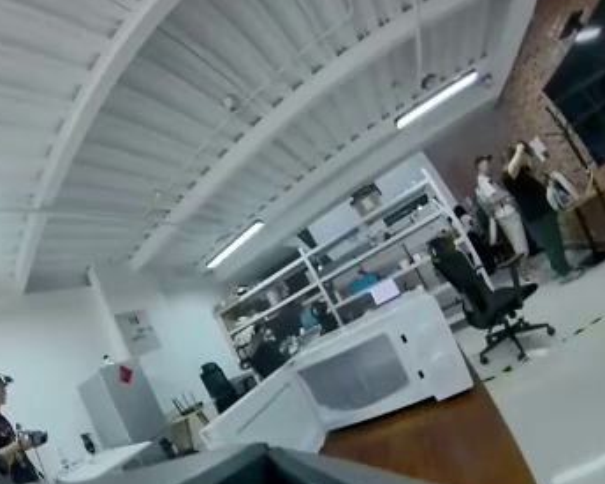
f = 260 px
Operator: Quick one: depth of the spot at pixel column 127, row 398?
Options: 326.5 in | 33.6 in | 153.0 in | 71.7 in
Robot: 71.7 in
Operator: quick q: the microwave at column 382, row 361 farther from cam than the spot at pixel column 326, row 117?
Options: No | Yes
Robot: No
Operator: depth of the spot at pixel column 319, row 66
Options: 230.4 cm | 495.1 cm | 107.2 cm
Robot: 230.4 cm
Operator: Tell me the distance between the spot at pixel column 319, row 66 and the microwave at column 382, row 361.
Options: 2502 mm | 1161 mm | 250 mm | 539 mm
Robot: 2502 mm
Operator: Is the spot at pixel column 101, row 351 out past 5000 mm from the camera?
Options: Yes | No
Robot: No
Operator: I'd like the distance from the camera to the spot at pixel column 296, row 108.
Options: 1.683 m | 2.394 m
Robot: 2.394 m
